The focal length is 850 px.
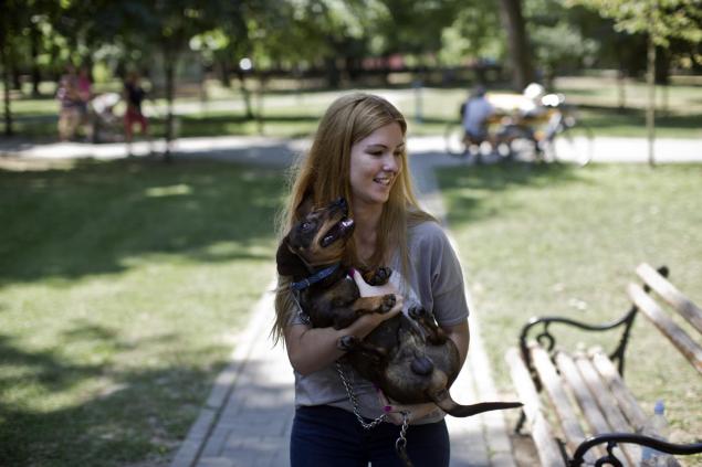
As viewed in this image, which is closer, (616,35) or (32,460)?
(32,460)

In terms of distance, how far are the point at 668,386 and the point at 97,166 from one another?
575 inches

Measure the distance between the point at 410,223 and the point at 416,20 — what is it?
47.8 metres

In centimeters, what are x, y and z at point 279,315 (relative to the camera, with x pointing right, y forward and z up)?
(-23, 276, -27)

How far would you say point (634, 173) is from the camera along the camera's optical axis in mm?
14523

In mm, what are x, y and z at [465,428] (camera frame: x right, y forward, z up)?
(692, 5109, -1178)

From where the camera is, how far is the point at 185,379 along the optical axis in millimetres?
6168

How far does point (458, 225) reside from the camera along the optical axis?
36.1ft

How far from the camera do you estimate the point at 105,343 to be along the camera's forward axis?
697 centimetres

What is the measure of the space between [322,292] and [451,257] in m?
0.50

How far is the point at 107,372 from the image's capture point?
631 centimetres

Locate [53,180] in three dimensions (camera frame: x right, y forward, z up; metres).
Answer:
(-5.52, 15.77, 0.99)

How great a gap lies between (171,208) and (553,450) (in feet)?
33.3

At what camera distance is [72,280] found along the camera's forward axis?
895 cm

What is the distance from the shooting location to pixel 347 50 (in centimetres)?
5659

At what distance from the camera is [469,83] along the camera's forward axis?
55469 millimetres

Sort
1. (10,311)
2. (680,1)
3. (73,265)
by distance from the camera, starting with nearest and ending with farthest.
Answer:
(10,311) < (73,265) < (680,1)

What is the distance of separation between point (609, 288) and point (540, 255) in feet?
4.71

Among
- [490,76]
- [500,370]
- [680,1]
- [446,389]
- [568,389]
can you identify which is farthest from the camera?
[490,76]

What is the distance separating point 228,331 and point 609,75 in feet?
197

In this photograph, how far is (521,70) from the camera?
86.4 ft

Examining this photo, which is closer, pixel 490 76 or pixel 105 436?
pixel 105 436
